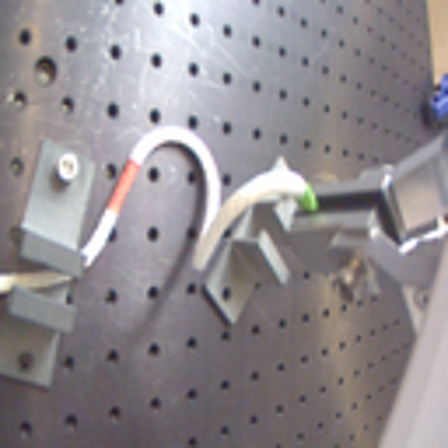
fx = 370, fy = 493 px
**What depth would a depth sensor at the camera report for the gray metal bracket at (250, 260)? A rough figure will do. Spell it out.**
twenty-three centimetres

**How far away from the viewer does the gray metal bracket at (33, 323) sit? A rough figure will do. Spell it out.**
fourteen centimetres

